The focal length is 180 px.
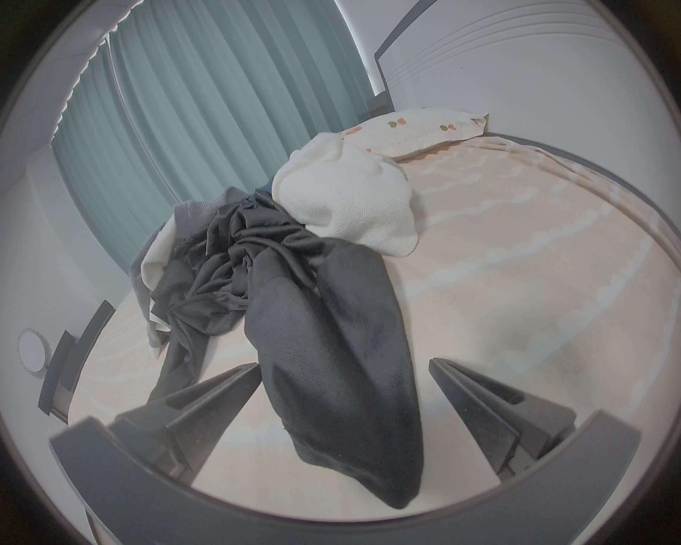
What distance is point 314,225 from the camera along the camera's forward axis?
0.206 meters

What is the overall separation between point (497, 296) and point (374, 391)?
107 millimetres

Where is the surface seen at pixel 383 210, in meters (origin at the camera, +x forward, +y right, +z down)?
(0.155, 0.039, -0.054)

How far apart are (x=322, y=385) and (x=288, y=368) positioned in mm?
24

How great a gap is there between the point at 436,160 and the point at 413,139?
0.286 feet

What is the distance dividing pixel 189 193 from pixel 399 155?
65.18 inches

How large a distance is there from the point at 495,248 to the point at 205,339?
0.304 meters

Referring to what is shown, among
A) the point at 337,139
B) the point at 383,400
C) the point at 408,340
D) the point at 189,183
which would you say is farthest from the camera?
the point at 189,183

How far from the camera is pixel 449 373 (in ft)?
0.234

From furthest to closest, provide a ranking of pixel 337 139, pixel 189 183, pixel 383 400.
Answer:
pixel 189 183
pixel 337 139
pixel 383 400

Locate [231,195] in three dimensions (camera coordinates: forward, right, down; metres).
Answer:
(0.261, -0.178, -0.126)

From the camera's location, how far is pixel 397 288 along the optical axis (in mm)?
148

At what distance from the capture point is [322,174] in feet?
0.577

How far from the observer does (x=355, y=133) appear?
399mm

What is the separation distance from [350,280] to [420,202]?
167mm

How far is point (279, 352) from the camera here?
0.352 feet

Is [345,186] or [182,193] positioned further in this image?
[182,193]

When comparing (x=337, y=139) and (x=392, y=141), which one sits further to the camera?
(x=392, y=141)

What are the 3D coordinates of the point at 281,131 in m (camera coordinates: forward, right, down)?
(1.036, -0.396, -0.961)

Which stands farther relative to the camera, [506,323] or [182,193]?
[182,193]

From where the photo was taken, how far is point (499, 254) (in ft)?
0.419

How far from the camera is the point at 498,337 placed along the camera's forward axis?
0.289 feet

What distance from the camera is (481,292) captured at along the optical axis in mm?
114
